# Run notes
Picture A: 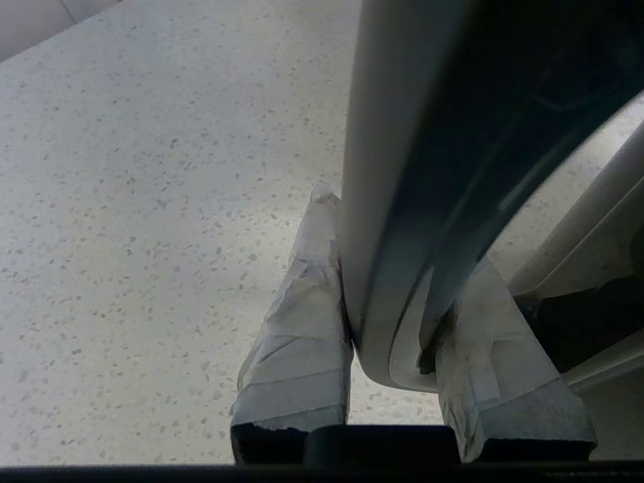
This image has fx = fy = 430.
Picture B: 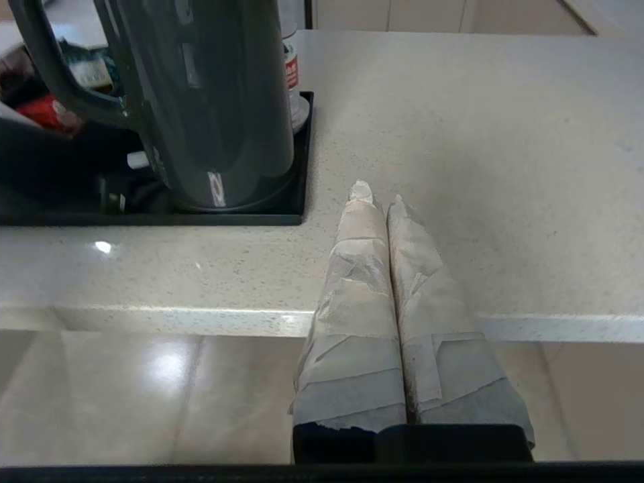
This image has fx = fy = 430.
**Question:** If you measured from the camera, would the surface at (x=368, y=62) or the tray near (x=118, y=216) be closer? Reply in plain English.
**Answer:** Between the tray near (x=118, y=216) and the surface at (x=368, y=62), the nearer to the camera turns out to be the tray near (x=118, y=216).

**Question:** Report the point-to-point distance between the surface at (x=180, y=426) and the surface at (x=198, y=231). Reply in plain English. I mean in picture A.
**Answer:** The direct distance between the surface at (x=180, y=426) and the surface at (x=198, y=231) works out to 0.094 meters.

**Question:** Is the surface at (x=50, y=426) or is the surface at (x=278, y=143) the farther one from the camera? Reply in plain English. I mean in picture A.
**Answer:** For the surface at (x=50, y=426) versus the surface at (x=278, y=143), the deeper object is the surface at (x=278, y=143).

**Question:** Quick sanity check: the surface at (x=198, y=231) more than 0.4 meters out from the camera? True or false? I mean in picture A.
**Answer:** False

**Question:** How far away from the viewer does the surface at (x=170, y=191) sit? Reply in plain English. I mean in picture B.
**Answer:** The camera is separated from the surface at (x=170, y=191) by 0.424 meters.

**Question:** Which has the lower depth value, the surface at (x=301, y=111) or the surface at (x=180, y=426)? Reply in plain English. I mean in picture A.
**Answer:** When the surface at (x=301, y=111) and the surface at (x=180, y=426) are compared by distance to the camera, the closer is the surface at (x=180, y=426).

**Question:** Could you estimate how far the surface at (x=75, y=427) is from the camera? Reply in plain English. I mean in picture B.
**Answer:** The surface at (x=75, y=427) sits 1.119 meters from the camera.

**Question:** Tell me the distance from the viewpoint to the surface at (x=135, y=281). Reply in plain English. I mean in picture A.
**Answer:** From where the picture was taken, the surface at (x=135, y=281) is about 0.218 meters away.

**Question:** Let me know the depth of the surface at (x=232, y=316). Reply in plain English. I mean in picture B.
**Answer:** The surface at (x=232, y=316) is at a depth of 0.351 meters.

